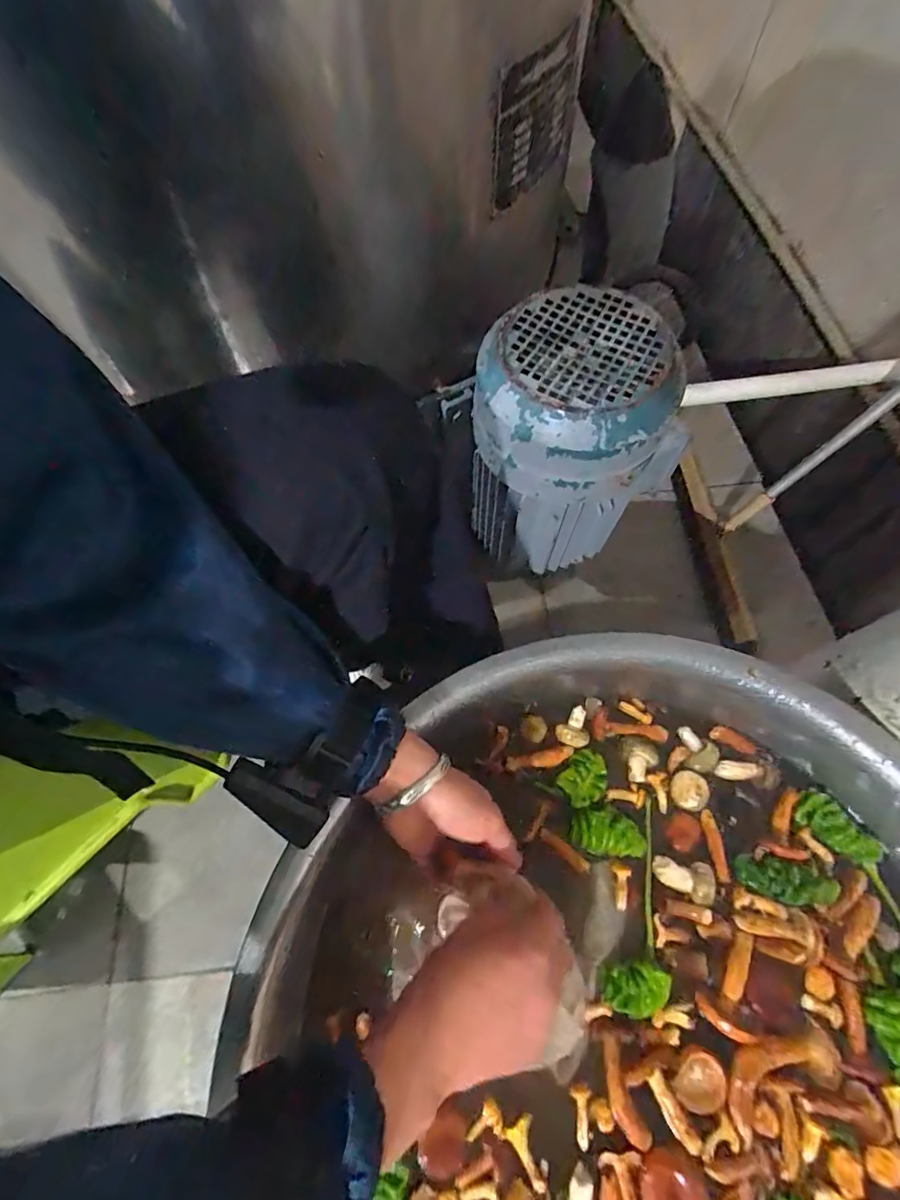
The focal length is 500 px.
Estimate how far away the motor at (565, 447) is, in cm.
47.7
